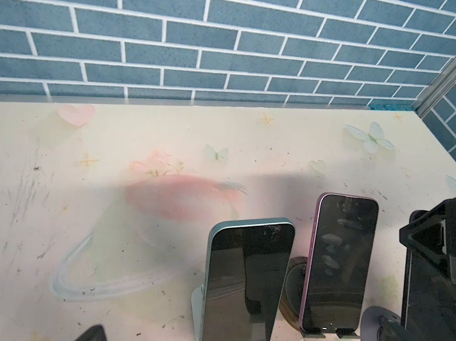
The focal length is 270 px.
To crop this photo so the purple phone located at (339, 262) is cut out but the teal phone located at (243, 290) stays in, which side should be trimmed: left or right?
right

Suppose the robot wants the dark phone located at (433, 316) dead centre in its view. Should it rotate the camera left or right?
right

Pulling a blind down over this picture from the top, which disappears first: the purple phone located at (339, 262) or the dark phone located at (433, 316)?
the purple phone

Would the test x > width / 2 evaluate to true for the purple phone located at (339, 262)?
yes

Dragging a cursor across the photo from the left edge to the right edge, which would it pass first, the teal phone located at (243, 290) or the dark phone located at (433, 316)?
the teal phone

